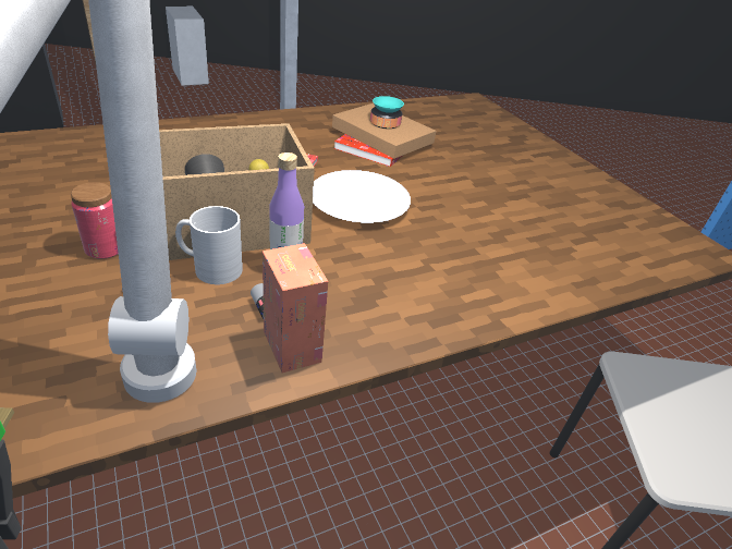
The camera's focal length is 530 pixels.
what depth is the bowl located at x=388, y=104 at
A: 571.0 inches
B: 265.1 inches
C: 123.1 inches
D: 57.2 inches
D
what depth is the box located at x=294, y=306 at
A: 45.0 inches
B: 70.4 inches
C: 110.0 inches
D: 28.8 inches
D
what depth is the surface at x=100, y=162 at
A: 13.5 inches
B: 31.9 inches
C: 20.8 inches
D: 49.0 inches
D
